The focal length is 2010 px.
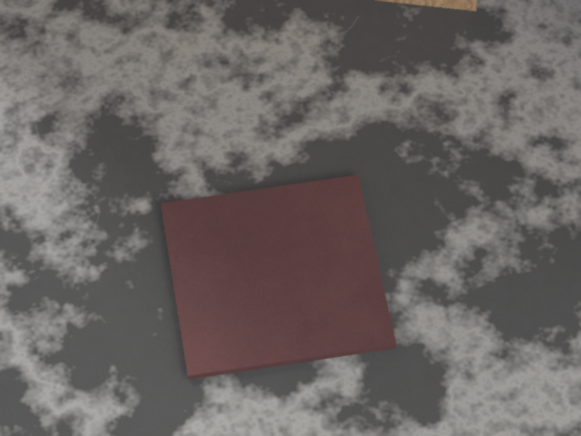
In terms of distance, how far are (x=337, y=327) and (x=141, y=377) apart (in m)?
0.07

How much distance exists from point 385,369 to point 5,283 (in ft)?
0.47

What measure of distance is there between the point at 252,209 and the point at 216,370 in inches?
2.74

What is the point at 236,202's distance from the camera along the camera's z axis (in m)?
0.75

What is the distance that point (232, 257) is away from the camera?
2.406 ft

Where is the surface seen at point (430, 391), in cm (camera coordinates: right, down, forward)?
(4.9, 6.1, 70.4)

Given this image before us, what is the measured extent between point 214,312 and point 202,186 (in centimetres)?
5.7

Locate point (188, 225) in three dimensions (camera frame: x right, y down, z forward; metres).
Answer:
(-0.038, 0.003, 0.742)

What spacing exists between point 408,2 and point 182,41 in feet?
0.30

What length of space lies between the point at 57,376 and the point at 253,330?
0.234 ft

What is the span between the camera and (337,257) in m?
0.73

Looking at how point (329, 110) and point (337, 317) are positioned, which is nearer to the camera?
point (337, 317)

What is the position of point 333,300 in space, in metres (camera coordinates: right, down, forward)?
(0.016, 0.030, 0.722)

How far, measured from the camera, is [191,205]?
0.75m

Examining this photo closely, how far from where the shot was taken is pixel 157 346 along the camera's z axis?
716 mm

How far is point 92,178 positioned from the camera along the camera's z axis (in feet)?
2.49

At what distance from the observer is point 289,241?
29.02 inches

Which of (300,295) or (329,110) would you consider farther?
(329,110)

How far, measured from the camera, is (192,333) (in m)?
0.71

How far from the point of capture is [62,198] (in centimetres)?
75.3

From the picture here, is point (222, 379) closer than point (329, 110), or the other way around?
point (222, 379)
